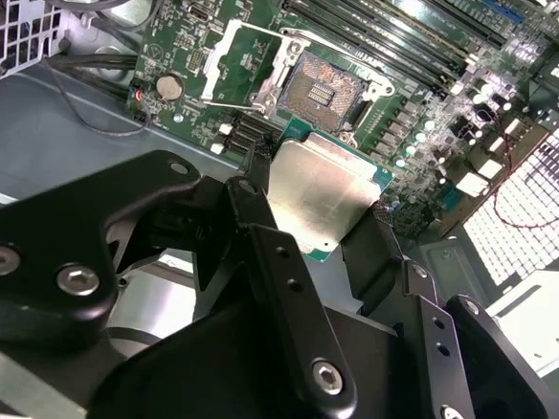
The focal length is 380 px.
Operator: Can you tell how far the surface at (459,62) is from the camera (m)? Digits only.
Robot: 0.286
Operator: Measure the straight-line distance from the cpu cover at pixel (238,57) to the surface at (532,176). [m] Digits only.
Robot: 0.245
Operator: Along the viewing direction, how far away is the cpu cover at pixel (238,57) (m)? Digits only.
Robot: 0.298
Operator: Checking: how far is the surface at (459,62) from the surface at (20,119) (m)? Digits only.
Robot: 0.323
